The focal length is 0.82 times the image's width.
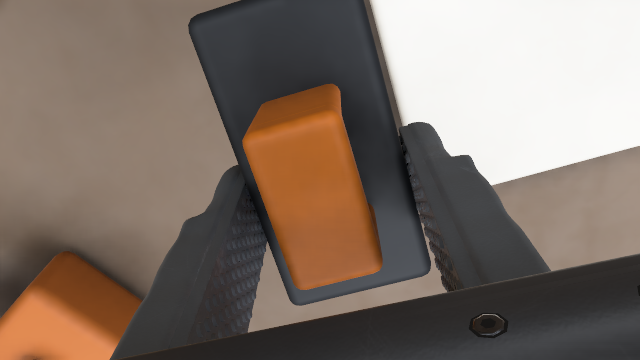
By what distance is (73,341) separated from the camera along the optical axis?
30.4 centimetres

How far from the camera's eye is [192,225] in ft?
0.477

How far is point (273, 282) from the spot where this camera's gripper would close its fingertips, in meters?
0.178

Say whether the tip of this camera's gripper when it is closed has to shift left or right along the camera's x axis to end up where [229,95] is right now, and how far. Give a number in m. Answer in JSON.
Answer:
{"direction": "left", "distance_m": 0.031}

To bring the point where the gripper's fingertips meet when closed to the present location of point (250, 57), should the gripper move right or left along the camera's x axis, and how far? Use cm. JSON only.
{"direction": "left", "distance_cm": 2.4}

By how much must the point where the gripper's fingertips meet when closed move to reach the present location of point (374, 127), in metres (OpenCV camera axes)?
(0.012, -0.014, -0.031)

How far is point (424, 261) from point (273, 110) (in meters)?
0.073

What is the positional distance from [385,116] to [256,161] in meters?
0.049

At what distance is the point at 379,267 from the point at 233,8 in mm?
80

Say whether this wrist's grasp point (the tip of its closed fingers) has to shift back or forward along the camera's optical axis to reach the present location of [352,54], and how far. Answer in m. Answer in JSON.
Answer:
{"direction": "back", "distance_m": 0.038}

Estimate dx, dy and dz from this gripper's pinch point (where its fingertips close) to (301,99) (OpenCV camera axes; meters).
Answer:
(-0.009, -0.020, -0.048)

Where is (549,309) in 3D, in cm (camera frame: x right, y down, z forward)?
(2.9, 1.6, 6.6)

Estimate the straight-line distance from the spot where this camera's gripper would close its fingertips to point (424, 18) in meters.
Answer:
0.118

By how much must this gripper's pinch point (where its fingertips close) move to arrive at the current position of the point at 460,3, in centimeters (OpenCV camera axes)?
(6.4, -8.5, 7.2)

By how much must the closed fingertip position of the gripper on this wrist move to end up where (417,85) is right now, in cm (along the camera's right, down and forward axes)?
(4.6, -4.8, 8.8)

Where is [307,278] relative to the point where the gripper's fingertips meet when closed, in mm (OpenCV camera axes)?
(-8, 26, -53)

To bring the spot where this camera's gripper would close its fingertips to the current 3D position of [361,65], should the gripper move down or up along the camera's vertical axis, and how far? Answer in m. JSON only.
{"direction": "up", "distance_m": 0.031}

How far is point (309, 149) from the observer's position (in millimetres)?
120

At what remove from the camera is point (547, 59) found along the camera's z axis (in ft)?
0.879

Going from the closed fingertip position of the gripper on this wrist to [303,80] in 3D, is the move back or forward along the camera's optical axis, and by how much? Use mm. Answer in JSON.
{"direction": "back", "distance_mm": 35}
